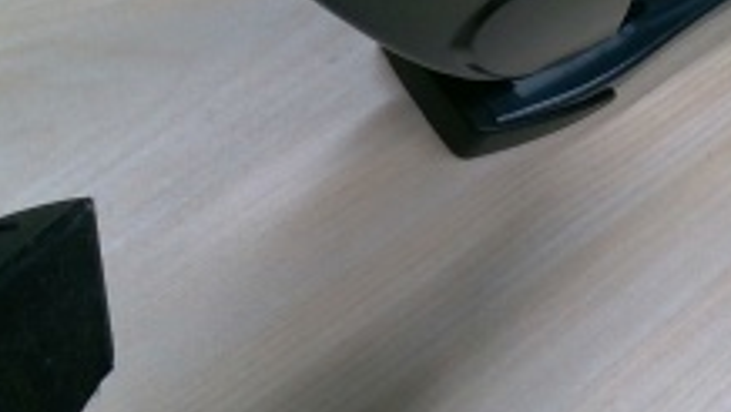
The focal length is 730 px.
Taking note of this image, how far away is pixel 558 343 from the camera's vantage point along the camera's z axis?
17.6 cm

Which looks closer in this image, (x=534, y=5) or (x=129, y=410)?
(x=534, y=5)

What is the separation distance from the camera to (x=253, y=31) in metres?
0.199

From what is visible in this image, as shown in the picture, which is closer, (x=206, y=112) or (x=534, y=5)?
(x=534, y=5)

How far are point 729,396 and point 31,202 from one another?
0.579 ft

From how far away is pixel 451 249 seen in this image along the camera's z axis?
0.182 m

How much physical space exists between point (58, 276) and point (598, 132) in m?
0.156

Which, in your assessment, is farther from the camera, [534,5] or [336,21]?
[336,21]

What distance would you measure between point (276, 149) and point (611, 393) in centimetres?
10.3

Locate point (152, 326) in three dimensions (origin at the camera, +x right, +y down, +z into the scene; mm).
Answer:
(-48, 27, 167)

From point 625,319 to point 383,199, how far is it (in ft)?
0.226

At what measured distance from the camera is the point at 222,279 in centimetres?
17.3

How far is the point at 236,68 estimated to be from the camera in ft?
0.637

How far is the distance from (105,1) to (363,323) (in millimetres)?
109

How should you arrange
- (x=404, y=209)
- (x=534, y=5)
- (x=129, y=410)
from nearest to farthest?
(x=534, y=5) < (x=129, y=410) < (x=404, y=209)

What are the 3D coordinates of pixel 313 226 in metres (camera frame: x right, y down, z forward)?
(-0.012, 0.005, 0.180)

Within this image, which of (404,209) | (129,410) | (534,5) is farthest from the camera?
(404,209)

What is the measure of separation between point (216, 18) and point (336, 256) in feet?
0.243

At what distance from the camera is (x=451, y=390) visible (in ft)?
0.554

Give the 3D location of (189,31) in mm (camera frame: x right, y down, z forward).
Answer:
(-46, -46, 197)

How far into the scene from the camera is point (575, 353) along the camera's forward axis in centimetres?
17.6

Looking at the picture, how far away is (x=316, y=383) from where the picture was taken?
0.545ft

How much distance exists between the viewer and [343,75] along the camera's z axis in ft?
0.648
